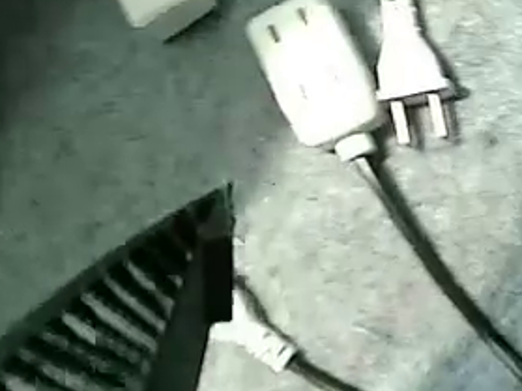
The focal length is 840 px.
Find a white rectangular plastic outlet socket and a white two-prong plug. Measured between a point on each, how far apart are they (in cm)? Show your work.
White rectangular plastic outlet socket: pixel (315, 66), depth ≈ 27.4 cm
White two-prong plug: pixel (410, 75), depth ≈ 27.2 cm
Offset across the image ≈ 3.1 cm
Depth offset = 27.4 - 27.2 = 0.2 cm
Total distance = sqrt(offset across the image^2 + depth offset^2) = sqrt(3.1^2 + 0.2^2) = 3.1 cm
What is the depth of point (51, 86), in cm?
33.1
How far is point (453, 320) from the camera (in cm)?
26.5
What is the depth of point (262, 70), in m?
0.301
